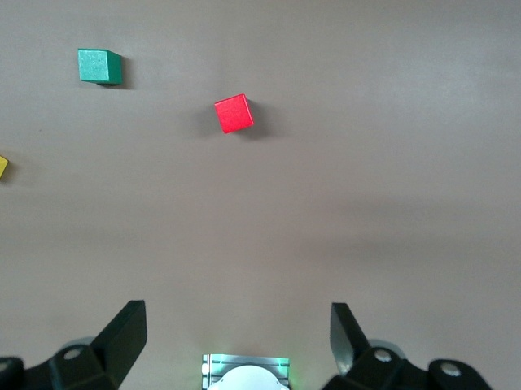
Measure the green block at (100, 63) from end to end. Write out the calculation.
Physical size ≈ 5.4 cm
Edge pixels: (100, 49), (100, 84)
Apparent size = 84 - 49 = 35 px
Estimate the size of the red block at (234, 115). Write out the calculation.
Physical size ≈ 5.0 cm
Edge pixels: (229, 97), (239, 129)
Apparent size = √((239 - 229)² + (129 - 97)²) = 34 px
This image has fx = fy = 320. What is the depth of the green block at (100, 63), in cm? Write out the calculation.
Distance = focal length × physical size / apparent size = 320 × 5.4 / 35 = 49.4 cm
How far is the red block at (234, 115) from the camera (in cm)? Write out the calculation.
Distance = focal length × physical size / apparent size = 320 × 5.0 / 34 = 47.1 cm
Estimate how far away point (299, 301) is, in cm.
66.6
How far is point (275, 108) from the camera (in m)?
0.571
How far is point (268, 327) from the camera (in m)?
0.682
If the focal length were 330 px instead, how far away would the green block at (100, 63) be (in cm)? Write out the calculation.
Distance = focal length × physical size / apparent size = 330 × 5.4 / 35 = 50.9 cm
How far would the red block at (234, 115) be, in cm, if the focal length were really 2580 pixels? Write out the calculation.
Distance = focal length × physical size / apparent size = 2580 × 5.0 / 34 = 379.4 cm
